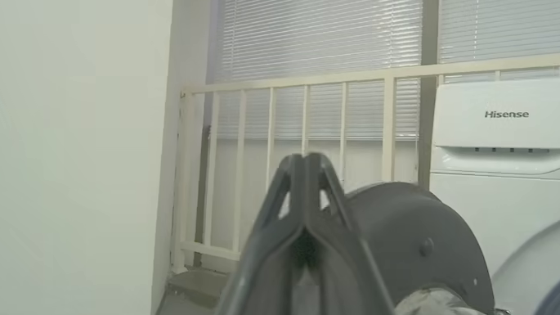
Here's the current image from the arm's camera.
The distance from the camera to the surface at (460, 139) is 52.4 cm.
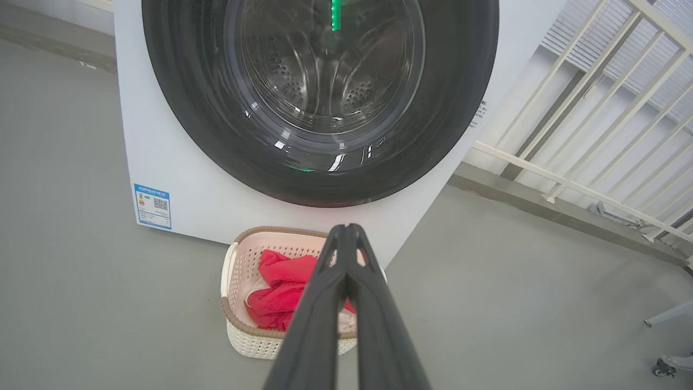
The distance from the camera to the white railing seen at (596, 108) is 126.0 cm.
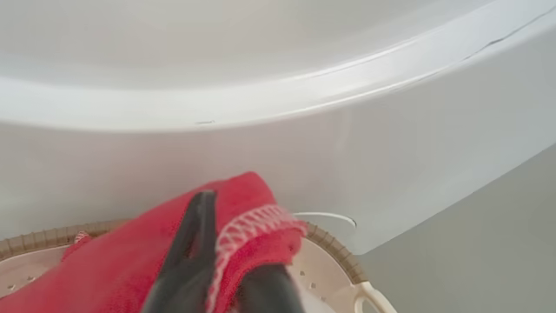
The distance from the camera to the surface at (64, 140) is 19.8 cm.
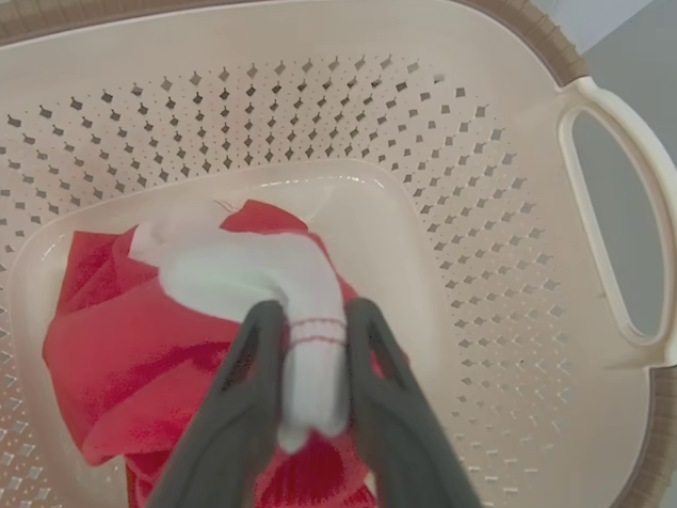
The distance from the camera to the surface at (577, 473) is 19.0 cm.
